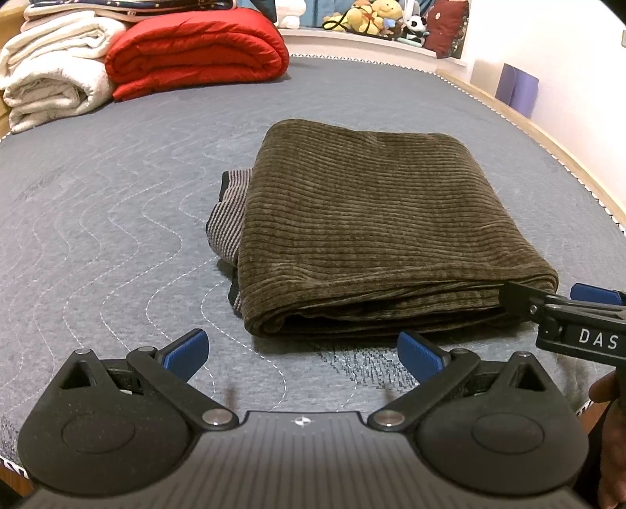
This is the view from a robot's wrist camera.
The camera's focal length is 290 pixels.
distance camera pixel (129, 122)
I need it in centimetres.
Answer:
Its depth is about 55.2 cm.
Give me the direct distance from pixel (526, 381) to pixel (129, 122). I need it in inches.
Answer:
Roughly 31.0 in.
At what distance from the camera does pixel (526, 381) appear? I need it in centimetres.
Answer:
About 7.3 cm.
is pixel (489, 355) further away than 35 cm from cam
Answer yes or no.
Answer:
no
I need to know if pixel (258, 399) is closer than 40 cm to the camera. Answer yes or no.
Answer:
yes
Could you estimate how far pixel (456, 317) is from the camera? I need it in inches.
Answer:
Its depth is about 8.0 in.
